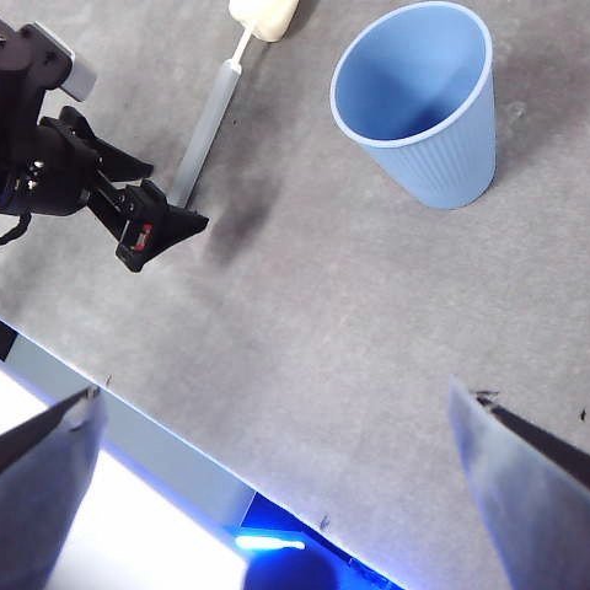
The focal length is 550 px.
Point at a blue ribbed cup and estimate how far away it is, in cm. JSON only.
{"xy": [412, 82], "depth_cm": 33.2}
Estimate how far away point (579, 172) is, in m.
0.330
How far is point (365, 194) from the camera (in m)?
0.395
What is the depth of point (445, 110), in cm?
35.1
